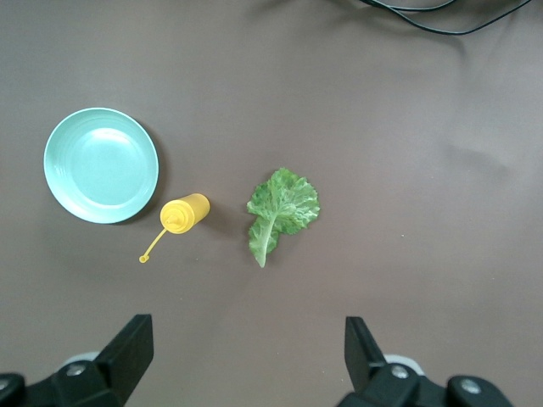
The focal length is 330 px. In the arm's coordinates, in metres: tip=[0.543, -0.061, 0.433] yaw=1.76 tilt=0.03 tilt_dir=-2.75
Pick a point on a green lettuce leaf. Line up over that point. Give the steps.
Green lettuce leaf: pixel (283, 203)
Where the gripper would land: (266, 219)
Gap right in the picture: about 0.030 m
Gap up in the picture: about 0.028 m
Picture right, in the arm's axes = (cos(yaw), sin(yaw)) = (cos(1.76), sin(1.76)) = (-0.188, 0.982)
Picture up, in the arm's axes = (-sin(yaw), cos(yaw)) = (-0.982, -0.188)
Move = gap right * picture right + gap up * picture up = 0.030 * (-0.188, 0.982) + 0.028 * (-0.982, -0.188) = (-0.033, 0.024) m
Goal = tip + move = (0.543, -0.061) + (-0.033, 0.024) = (0.510, -0.037) m
Distance to move = sqrt((-0.033)^2 + 0.024^2) = 0.041 m
Lined up to begin with (within 0.02 m)? 0.041 >= 0.02, so no
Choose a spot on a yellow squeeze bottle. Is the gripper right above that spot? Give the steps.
Yellow squeeze bottle: pixel (181, 214)
Where the gripper would land: (266, 219)
Gap right in the picture: about -0.113 m
Gap up in the picture: about 0.025 m
Picture right, in the arm's axes = (cos(yaw), sin(yaw)) = (cos(1.76), sin(1.76)) = (-0.188, 0.982)
Picture up, in the arm's axes = (-sin(yaw), cos(yaw)) = (-0.982, -0.188)
Move = gap right * picture right + gap up * picture up = -0.113 * (-0.188, 0.982) + 0.025 * (-0.982, -0.188) = (-0.003, -0.116) m
Goal = tip + move = (0.543, -0.061) + (-0.003, -0.116) = (0.540, -0.177) m
Distance to move = sqrt((-0.003)^2 + (-0.116)^2) = 0.116 m
Lined up (within 0.02 m)? 0.116 >= 0.02, so no
